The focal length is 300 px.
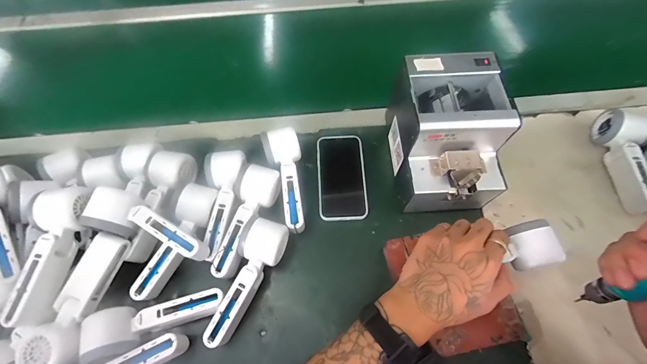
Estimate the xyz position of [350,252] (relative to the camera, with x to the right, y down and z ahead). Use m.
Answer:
(0.040, 0.102, 0.437)

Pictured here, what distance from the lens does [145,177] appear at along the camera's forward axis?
44.4cm

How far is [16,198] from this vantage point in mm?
389

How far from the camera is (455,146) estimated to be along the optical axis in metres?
0.397

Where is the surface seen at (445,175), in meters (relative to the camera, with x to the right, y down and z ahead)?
(0.161, -0.009, 0.397)

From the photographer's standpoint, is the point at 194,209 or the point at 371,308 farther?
the point at 194,209

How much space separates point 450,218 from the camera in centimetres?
45.4

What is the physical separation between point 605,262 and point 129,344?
1.702 feet

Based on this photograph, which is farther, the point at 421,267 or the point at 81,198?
the point at 81,198

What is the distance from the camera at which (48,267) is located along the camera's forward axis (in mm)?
359

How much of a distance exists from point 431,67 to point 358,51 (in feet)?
1.309

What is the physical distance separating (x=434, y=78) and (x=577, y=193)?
301mm

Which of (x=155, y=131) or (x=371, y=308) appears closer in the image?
(x=371, y=308)

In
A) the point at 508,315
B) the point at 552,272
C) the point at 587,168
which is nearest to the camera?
the point at 508,315

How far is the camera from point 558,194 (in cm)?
46.7

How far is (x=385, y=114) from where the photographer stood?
20.61 inches

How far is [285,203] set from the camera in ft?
1.409

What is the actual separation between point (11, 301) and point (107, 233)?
11.0 cm

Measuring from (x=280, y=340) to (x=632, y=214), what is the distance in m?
0.540

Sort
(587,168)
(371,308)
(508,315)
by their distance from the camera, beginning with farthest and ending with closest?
(587,168)
(508,315)
(371,308)

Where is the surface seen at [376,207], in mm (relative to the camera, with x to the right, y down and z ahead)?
(81, 39, 460)

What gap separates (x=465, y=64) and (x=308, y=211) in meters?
0.296

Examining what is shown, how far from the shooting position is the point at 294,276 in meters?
0.424
